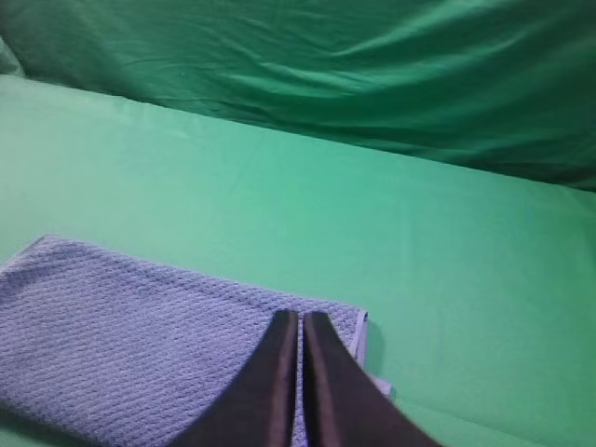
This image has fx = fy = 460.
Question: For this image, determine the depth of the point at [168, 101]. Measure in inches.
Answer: Seen from the camera, the point at [168, 101] lies at a depth of 32.4 in.

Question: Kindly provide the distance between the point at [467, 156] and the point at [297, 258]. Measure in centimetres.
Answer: The distance separating the point at [467, 156] and the point at [297, 258] is roughly 31.1 cm.

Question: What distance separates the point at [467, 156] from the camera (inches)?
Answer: The range from the camera to the point at [467, 156] is 26.9 in.

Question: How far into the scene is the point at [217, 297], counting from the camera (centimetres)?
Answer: From the viewpoint of this photo, the point at [217, 297] is 51.2 cm away.

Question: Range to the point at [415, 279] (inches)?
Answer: From the lens, the point at [415, 279] is about 21.2 in away.

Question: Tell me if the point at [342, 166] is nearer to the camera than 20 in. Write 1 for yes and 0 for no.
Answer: 0

